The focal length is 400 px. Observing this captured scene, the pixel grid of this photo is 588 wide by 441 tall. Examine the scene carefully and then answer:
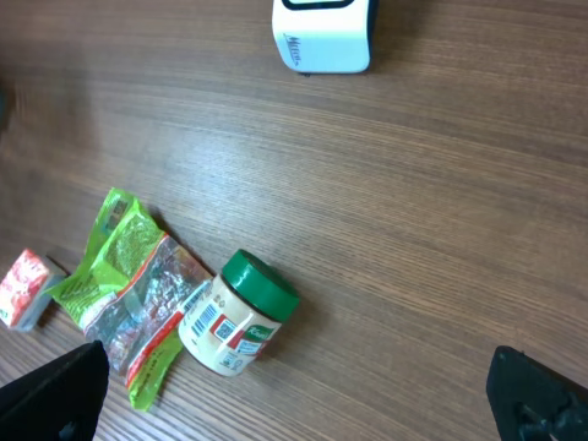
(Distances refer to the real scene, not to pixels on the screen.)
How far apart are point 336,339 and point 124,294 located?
0.682 feet

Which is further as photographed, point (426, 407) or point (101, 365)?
point (426, 407)

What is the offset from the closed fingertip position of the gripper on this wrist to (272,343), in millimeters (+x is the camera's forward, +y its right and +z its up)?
(253, -19, -73)

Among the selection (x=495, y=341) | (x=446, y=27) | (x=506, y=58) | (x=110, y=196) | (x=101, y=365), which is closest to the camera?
(x=101, y=365)

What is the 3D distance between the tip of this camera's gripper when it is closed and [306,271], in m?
0.26

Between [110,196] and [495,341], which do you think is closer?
[495,341]

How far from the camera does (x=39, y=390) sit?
0.233 ft

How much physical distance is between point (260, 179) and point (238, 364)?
175 mm

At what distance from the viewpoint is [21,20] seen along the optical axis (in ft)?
1.97

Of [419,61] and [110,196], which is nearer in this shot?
[419,61]

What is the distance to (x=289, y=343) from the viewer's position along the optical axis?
0.34 metres

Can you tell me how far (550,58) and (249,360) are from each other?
359 millimetres

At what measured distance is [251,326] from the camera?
11.75 inches

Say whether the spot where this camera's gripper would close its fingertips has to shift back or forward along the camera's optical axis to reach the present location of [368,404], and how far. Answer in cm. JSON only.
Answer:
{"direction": "forward", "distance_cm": 21.6}

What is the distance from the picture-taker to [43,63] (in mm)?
555

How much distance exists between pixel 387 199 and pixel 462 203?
61 mm

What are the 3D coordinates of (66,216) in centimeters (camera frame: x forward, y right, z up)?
(46.5, -26.6, 0.5)

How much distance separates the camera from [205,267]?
38.9 centimetres

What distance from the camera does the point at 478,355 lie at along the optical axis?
0.30 m

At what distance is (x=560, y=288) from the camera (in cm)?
29.0

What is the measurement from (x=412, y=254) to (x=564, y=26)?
9.46 inches

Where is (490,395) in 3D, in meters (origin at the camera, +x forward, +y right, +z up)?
(0.094, 0.047, -0.042)

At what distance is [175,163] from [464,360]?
0.34 m

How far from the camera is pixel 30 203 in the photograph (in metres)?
0.49

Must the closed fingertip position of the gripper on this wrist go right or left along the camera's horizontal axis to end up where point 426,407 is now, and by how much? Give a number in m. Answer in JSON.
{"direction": "right", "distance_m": 0.099}

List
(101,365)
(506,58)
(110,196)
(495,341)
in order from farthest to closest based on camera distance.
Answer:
1. (110,196)
2. (506,58)
3. (495,341)
4. (101,365)

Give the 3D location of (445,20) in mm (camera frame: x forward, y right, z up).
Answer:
(378, 145, 193)
